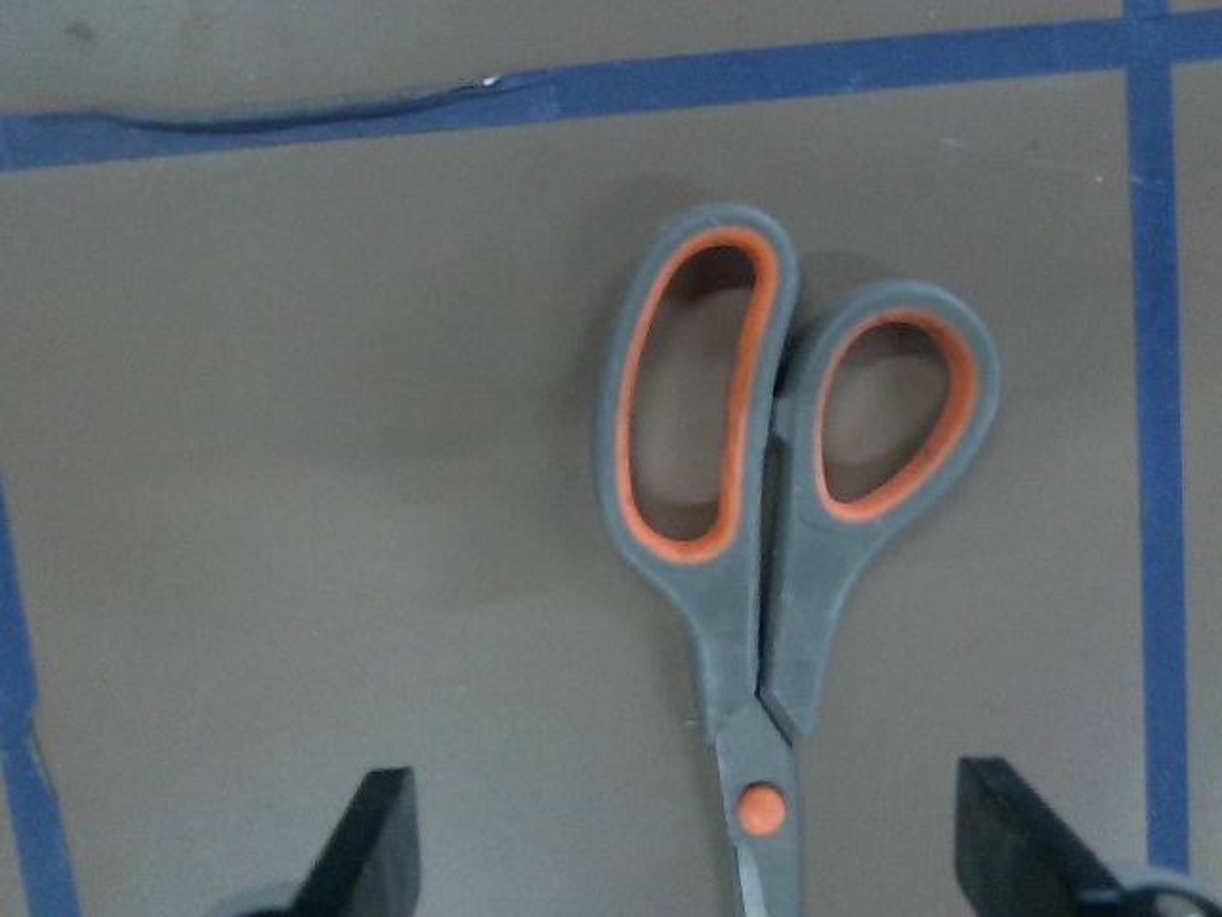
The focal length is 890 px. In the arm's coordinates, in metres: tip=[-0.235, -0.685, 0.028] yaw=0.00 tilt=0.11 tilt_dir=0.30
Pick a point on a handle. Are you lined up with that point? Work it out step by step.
Handle: at (707, 574)
Where the gripper would land: (659, 726)
Gap right in the picture ~ 0.009 m
Gap up in the picture ~ 0.035 m
Picture right, in the arm's axes = (cos(yaw), sin(yaw)) = (cos(0.00), sin(0.00)) = (1.000, 0.000)
Picture up, in the arm's axes = (-sin(yaw), cos(yaw)) = (0.000, 1.000)
Move = gap right * picture right + gap up * picture up = 0.009 * (1.000, 0.000) + 0.035 * (0.000, 1.000) = (0.009, 0.035) m
Target = tip + move = (-0.235, -0.685) + (0.009, 0.035) = (-0.226, -0.650) m
Distance to move = sqrt(0.009**2 + 0.035**2) = 0.036 m
Lined up (within 0.02 m)? 0.036 >= 0.02, so no
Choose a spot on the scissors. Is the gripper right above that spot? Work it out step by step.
Scissors: at (760, 648)
Where the gripper would land: (659, 726)
Gap right in the picture ~ 0.020 m
Gap up in the picture ~ 0.018 m
Picture right, in the arm's axes = (cos(yaw), sin(yaw)) = (cos(0.00), sin(0.00)) = (1.000, 0.000)
Picture up, in the arm's axes = (-sin(yaw), cos(yaw)) = (0.000, 1.000)
Move = gap right * picture right + gap up * picture up = 0.020 * (1.000, 0.000) + 0.018 * (0.000, 1.000) = (0.020, 0.018) m
Target = tip + move = (-0.235, -0.685) + (0.020, 0.018) = (-0.215, -0.667) m
Distance to move = sqrt(0.020**2 + 0.018**2) = 0.027 m
Lined up (within 0.02 m)? 0.027 >= 0.02, so no
